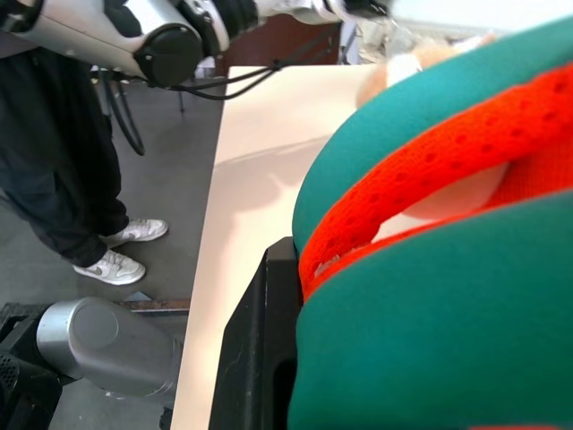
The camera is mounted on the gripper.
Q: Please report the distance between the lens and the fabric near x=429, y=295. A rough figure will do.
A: 2 in
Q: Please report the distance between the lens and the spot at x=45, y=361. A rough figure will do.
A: 13 in
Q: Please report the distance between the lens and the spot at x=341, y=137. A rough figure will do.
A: 3 in
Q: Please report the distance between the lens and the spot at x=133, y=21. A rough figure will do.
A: 11 in
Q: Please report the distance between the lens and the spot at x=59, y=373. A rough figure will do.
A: 13 in
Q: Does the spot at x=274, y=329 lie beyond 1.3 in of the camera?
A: yes
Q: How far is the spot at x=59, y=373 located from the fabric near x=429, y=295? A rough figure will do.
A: 16 in
